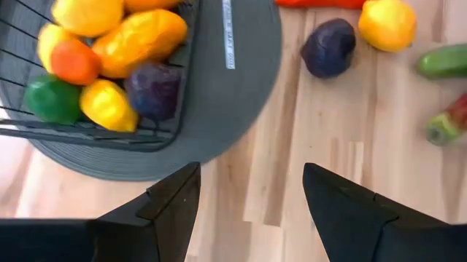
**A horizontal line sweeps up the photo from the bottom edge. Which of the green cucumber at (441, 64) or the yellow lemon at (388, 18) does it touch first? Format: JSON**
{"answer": "the green cucumber"}

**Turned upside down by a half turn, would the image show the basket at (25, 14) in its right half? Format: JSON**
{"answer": "yes"}

